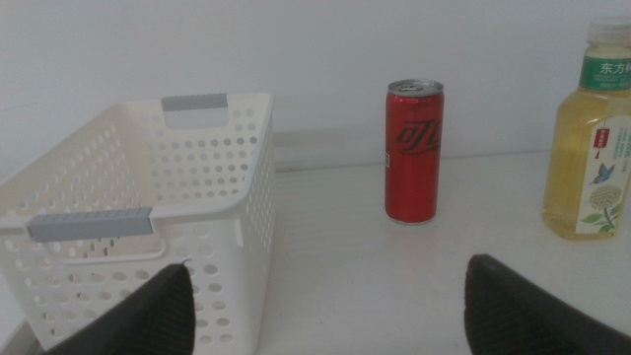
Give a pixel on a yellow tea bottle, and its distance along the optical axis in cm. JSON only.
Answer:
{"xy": [594, 151], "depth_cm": 39.3}

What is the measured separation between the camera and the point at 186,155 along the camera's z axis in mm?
518

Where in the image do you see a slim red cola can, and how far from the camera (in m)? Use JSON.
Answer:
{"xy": [413, 152], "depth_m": 0.437}

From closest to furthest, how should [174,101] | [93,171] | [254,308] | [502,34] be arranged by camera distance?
[254,308] < [93,171] < [174,101] < [502,34]

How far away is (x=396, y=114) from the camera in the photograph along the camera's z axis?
427 millimetres

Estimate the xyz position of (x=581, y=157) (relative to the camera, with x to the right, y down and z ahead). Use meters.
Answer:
(0.233, -0.020, 0.400)

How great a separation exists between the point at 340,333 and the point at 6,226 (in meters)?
0.242

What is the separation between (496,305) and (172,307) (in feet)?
0.239

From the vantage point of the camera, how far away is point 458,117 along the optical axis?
2.029 ft

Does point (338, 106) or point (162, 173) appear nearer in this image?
point (162, 173)

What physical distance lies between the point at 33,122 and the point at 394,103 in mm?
493

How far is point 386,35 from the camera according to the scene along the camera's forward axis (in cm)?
56.6

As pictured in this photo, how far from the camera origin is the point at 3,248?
27.1cm

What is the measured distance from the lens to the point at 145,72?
0.577 m

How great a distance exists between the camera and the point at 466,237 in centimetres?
46.3

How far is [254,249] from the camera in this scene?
1.091ft

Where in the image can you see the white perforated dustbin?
[149,237]

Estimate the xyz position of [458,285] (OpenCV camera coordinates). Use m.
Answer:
(0.123, 0.094, 0.397)

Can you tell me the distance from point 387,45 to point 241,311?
394 mm

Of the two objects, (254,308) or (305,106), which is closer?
(254,308)
